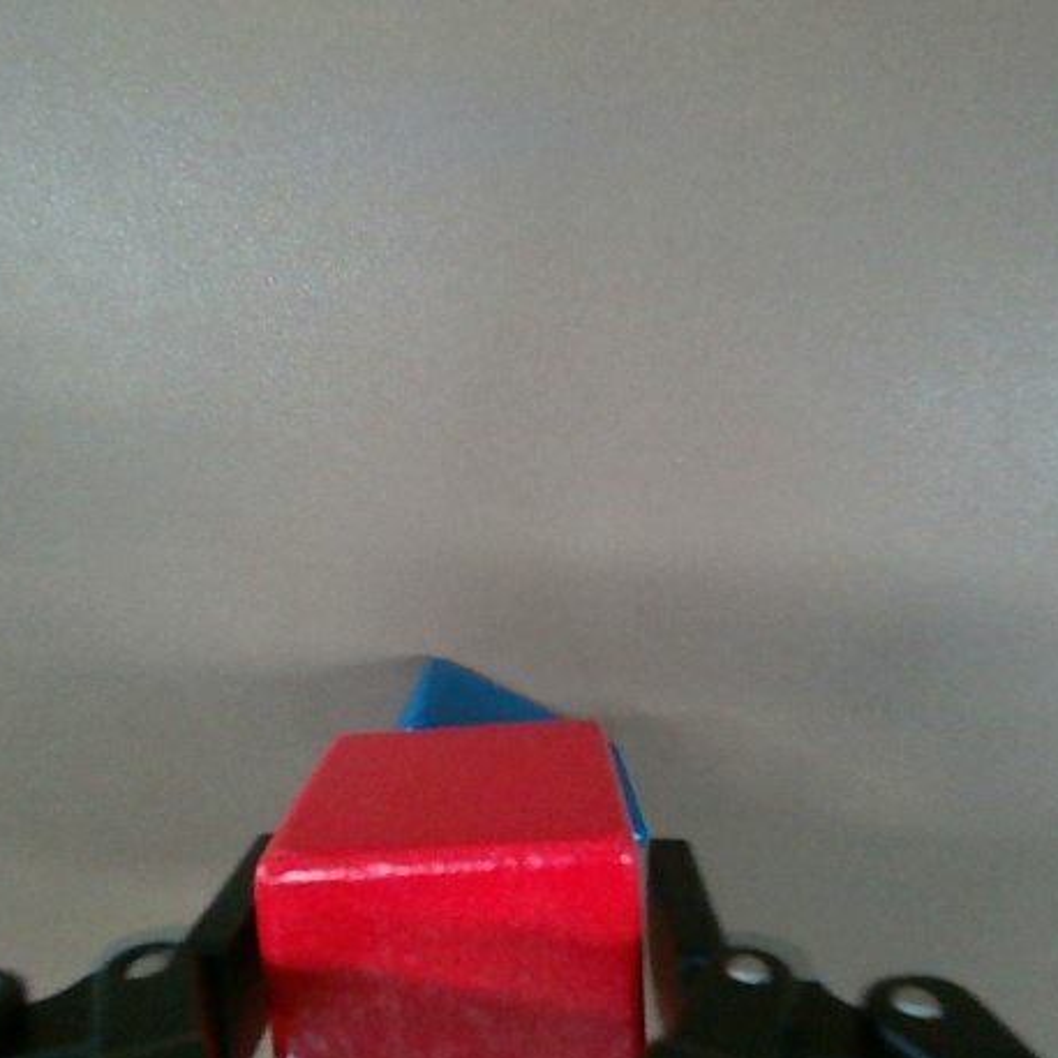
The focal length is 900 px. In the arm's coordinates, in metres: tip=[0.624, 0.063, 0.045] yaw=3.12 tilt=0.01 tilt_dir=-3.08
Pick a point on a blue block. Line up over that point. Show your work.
Blue block: pixel (453, 694)
Spot straight below the gripper: (480, 883)
Offset right in the image ≈ -0.008 m
Offset up in the image ≈ 0.025 m
Image right, in the arm's axes = (cos(yaw), sin(yaw)) = (cos(3.12), sin(3.12)) = (-1.000, 0.022)
Image up, in the arm's axes = (-sin(yaw), cos(yaw)) = (-0.022, -1.000)
Move = offset right × image right + offset up × image up = -0.008 × (-1.000, 0.022) + 0.025 × (-0.022, -1.000) = (0.007, -0.025) m
Target = tip + move = (0.624, 0.063) + (0.007, -0.025) = (0.631, 0.038) m
Distance to move = √(0.007² + (-0.025)²) = 0.026 m
Lined up before moving (within 0.02 m)? 0.026 ≥ 0.02, so no
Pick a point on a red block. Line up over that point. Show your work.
Red block: pixel (449, 878)
Spot straight below the gripper: (480, 883)
Offset right in the image ≈ -0.002 m
Offset up in the image ≈ 0.021 m
Image right, in the arm's axes = (cos(yaw), sin(yaw)) = (cos(3.12), sin(3.12)) = (-1.000, 0.022)
Image up, in the arm's axes = (-sin(yaw), cos(yaw)) = (-0.022, -1.000)
Move = offset right × image right + offset up × image up = -0.002 × (-1.000, 0.022) + 0.021 × (-0.022, -1.000) = (0.002, -0.021) m
Target = tip + move = (0.624, 0.063) + (0.002, -0.021) = (0.626, 0.042) m
Distance to move = √(0.002² + (-0.021)²) = 0.021 m
Lined up before moving (within 0.02 m)? 0.021 ≥ 0.02, so no
